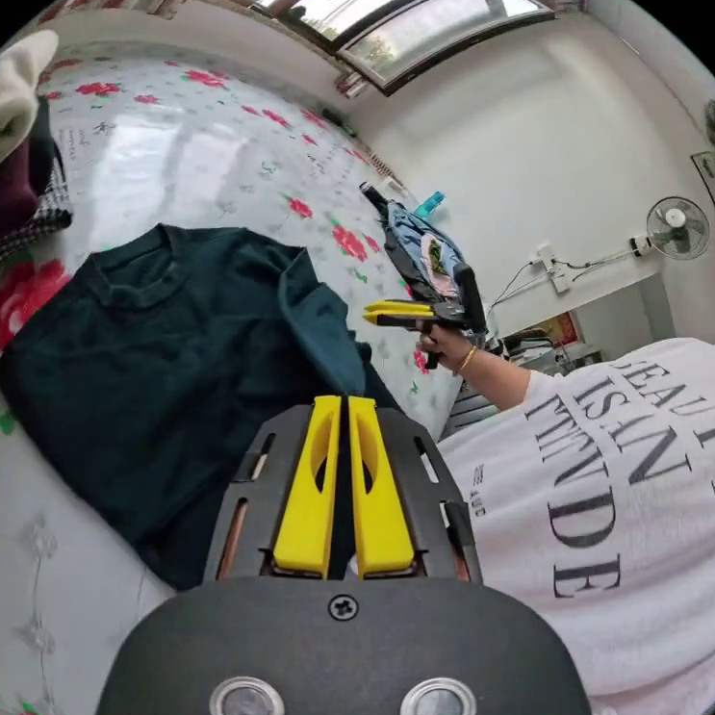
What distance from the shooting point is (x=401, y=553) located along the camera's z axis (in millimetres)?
56

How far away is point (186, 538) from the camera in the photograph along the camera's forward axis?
20.7cm

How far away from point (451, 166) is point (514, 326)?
1183 millimetres

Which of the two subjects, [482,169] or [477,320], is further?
[482,169]

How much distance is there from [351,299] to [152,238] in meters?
0.436

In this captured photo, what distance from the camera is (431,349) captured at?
0.463 m

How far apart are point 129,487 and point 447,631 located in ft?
0.959

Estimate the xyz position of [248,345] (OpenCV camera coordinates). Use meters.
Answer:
(-0.150, -0.019, 0.361)

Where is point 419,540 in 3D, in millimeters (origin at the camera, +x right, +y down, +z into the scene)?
(17, 47, 60)

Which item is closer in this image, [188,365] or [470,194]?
[188,365]

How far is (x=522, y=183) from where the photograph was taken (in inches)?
54.06

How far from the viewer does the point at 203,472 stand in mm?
250

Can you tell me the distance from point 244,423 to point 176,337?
0.460 ft

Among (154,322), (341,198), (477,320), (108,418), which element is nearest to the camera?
(108,418)

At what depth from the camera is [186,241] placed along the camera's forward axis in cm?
36.2

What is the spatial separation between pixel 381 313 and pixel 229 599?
414 millimetres

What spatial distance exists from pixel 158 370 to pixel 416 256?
3.241ft

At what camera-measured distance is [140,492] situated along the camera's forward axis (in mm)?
190

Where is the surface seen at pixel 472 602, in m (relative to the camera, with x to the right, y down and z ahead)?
(0.025, 0.051, 0.039)

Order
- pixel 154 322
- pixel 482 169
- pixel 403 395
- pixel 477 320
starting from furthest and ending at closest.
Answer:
pixel 482 169 > pixel 403 395 > pixel 477 320 > pixel 154 322

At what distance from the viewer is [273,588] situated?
0.041 metres

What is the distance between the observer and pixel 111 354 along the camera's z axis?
226mm
